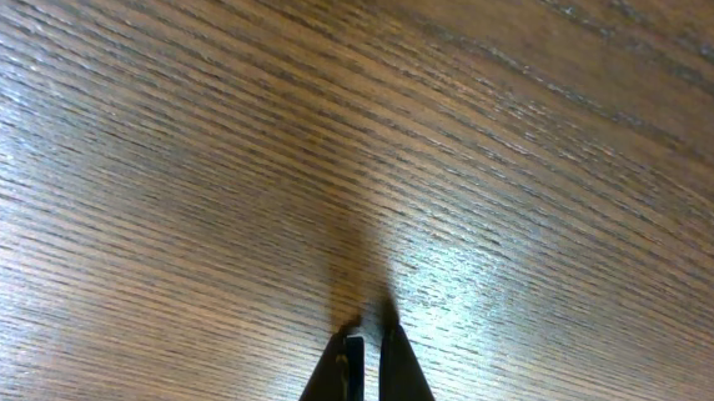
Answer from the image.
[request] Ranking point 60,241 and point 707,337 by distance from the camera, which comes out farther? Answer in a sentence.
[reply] Point 707,337 is farther.
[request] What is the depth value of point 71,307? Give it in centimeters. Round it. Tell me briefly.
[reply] Close to 8 cm.
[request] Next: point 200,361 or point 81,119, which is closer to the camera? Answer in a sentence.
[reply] The nearer one is point 81,119.
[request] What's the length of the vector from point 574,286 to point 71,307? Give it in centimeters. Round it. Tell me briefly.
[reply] Around 11 cm, point to point.
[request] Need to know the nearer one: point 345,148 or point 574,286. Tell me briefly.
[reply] Point 345,148.
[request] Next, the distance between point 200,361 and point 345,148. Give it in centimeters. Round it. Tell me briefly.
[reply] Approximately 6 cm.
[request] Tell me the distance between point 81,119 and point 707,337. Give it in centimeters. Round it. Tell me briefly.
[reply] About 15 cm.
